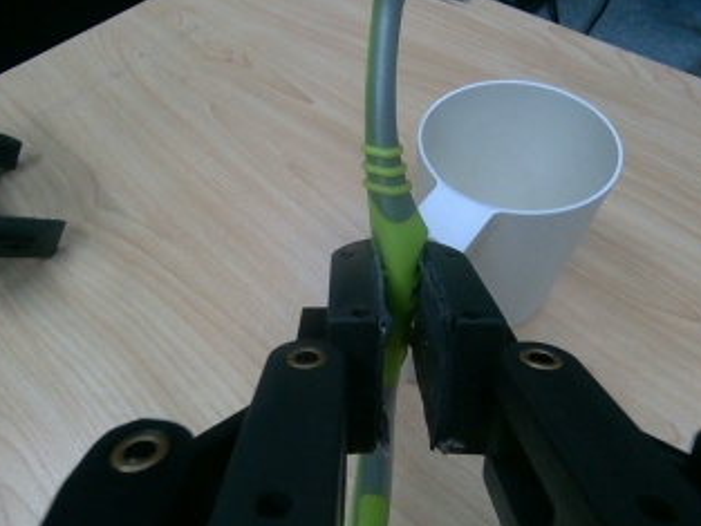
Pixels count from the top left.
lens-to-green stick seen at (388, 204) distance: 9.4 centimetres.
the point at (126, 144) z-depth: 34.8 centimetres.
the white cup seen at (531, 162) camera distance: 23.2 centimetres.
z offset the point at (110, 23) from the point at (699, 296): 19.5 centimetres.
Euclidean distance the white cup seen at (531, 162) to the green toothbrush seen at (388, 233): 16.2 centimetres.
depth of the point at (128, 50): 41.8 centimetres.
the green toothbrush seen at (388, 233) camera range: 9.6 centimetres.
